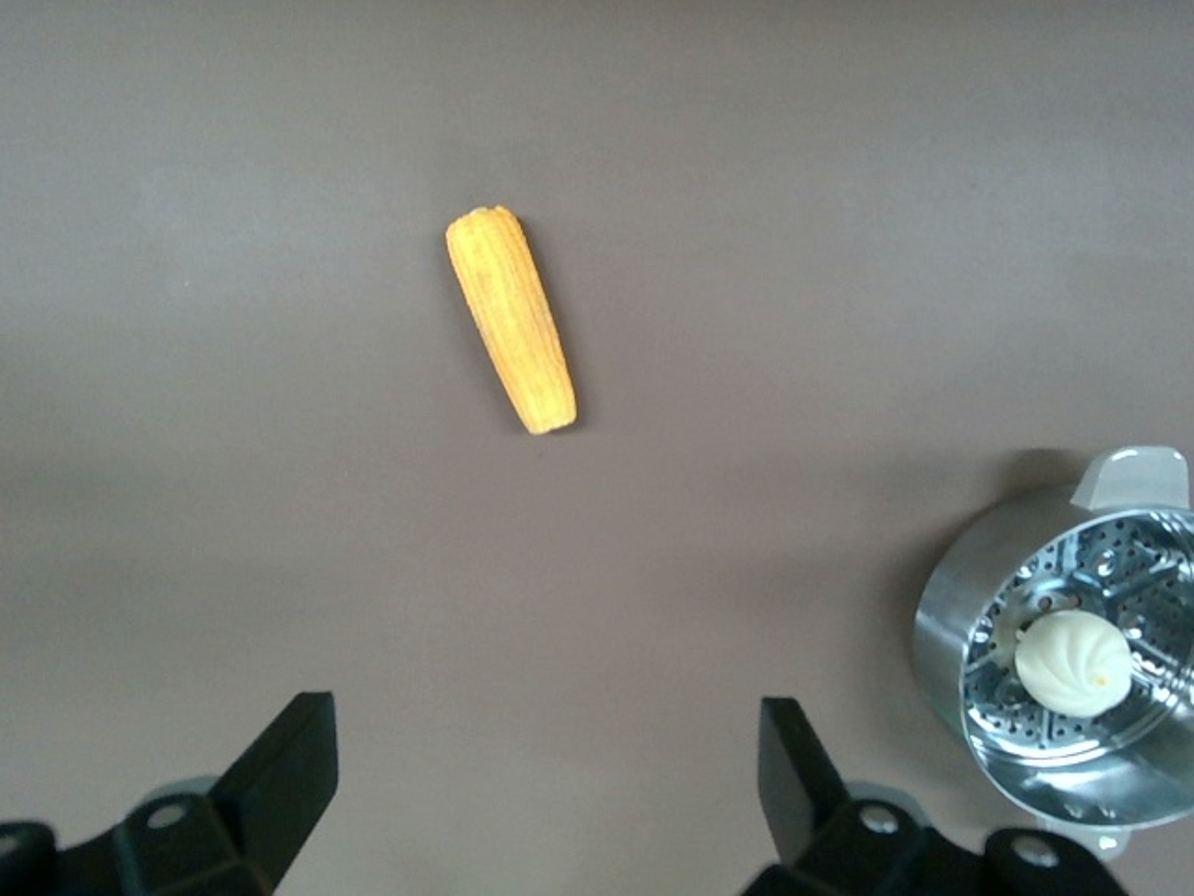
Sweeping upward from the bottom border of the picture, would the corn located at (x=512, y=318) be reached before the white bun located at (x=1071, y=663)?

no

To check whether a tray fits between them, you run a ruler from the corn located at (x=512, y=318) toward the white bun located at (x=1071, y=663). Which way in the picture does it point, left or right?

right

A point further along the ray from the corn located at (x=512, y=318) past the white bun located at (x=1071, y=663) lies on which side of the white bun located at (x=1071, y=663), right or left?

right

